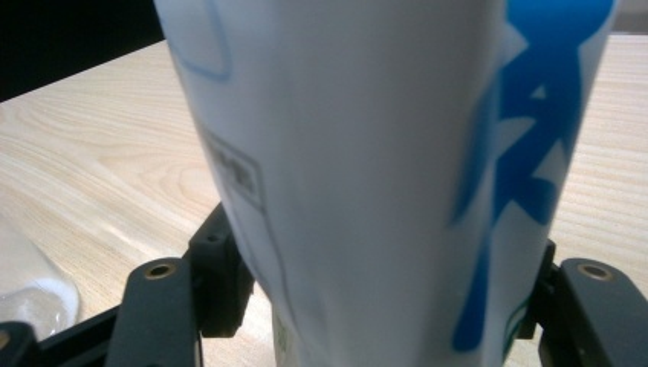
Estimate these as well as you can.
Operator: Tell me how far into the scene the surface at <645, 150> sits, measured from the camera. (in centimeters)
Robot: 19 centimeters
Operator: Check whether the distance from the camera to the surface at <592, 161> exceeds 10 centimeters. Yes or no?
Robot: Yes
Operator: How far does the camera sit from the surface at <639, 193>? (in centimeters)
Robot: 17 centimeters
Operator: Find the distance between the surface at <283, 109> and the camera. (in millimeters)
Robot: 44 millimeters
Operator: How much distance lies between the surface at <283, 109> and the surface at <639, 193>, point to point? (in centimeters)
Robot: 21 centimeters
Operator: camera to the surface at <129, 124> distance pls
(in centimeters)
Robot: 32 centimeters
